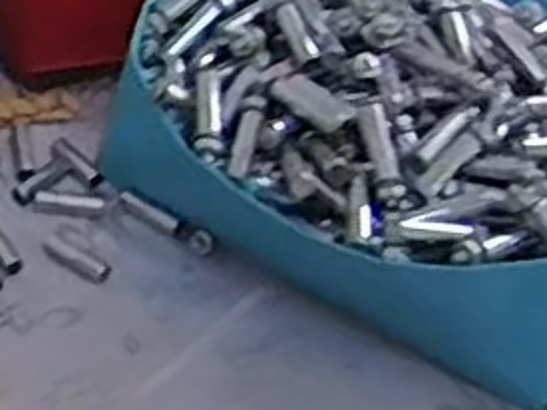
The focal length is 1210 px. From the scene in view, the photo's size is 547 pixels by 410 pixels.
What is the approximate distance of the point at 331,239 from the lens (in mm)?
585

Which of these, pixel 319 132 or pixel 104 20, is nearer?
pixel 319 132

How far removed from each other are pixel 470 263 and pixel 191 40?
202mm

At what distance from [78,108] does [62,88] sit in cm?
2.6

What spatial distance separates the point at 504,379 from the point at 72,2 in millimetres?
322

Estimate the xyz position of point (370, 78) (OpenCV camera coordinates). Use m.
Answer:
(0.048, -0.063, 0.625)

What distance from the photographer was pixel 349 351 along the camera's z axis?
2.054 feet

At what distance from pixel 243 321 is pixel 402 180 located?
11.2 centimetres

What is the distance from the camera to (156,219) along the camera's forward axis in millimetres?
682

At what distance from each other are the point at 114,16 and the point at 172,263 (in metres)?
0.160

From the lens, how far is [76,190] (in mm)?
695

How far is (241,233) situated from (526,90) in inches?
6.58

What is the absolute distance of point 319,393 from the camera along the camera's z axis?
1.987 feet

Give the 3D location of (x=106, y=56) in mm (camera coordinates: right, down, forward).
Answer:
(-101, -90, 728)

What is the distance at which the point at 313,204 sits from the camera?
1.969ft

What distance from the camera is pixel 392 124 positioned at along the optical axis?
2.014 ft

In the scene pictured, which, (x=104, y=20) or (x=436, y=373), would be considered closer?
(x=436, y=373)

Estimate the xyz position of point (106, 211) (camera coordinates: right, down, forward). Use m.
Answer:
(-0.095, 0.004, 0.685)

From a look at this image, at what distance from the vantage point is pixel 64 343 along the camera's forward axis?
613 mm

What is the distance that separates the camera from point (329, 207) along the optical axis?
0.598 metres

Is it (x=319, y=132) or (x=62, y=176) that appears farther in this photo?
(x=62, y=176)
